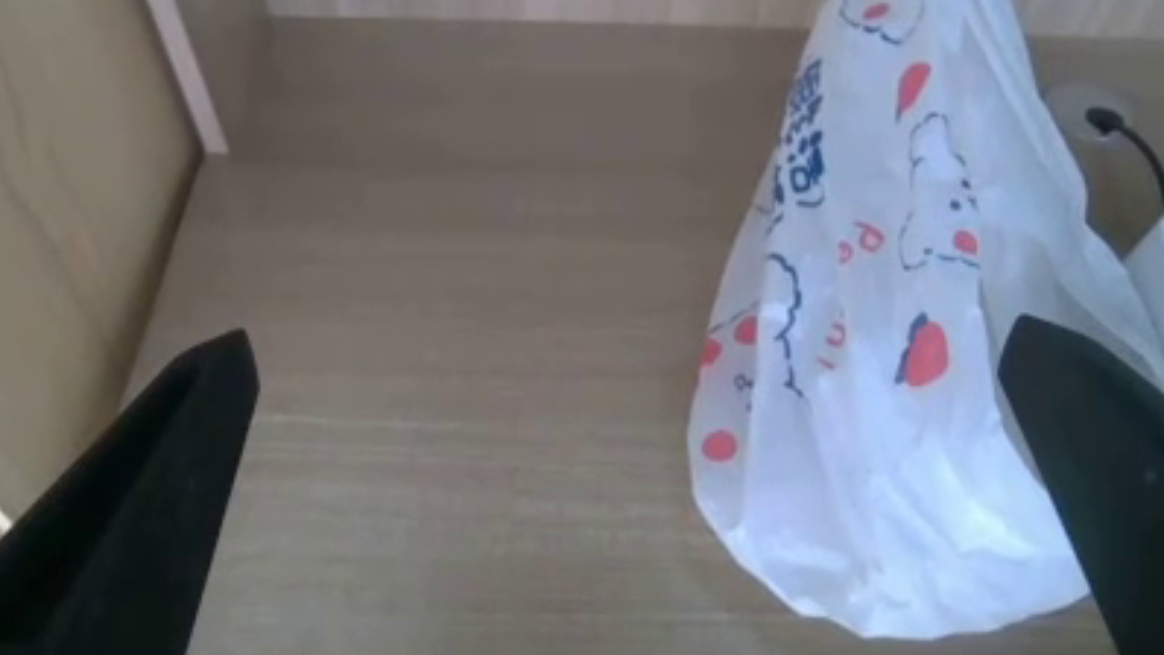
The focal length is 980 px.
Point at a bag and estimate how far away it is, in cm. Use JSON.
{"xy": [884, 355], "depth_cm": 37.2}
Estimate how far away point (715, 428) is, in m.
0.449
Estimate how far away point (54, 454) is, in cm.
47.3
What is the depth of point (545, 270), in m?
0.545
